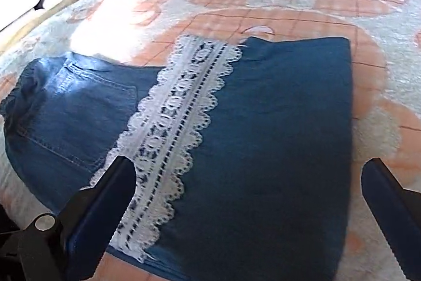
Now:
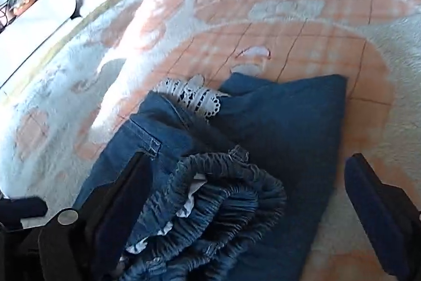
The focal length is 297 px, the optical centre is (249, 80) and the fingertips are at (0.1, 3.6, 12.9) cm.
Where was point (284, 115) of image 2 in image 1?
[304, 60]
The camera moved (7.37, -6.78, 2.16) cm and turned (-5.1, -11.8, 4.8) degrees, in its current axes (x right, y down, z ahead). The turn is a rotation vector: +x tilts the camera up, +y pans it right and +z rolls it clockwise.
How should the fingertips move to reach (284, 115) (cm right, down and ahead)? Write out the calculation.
Same point in image 1: (304, 60)
Lens distortion: small
Without the rotation = (304, 60) rotated by (5.1, 11.8, -4.8) degrees = (369, 23)
Shift in y = 23 − 115 = -92 px
Pixels from centre = 23 − 80 = -57 px
Depth = (focal length × move down − pixels from centre × move ahead) / shift = (297 × (-6.78) − (-57) × 2.16) / (-92) = (-2013.66 − (-123.12)) / (-92) = -1890.54 / (-92) = 20.5 cm
Right of the camera = (x − centre x) × depth / focal length = (284 − 249) × 20.5 / 297 = 2.4 cm
Down from the camera = (y − centre y) × depth / focal length = (115 − 80) × 20.5 / 297 = 2.4 cm
Offset = (right, down, depth) − fingertips = (2.4, 2.4, 20.5) − (0.1, 3.6, 12.9) = (2.3, -1.2, 7.6) cm
Is that point where the fingertips would close? no
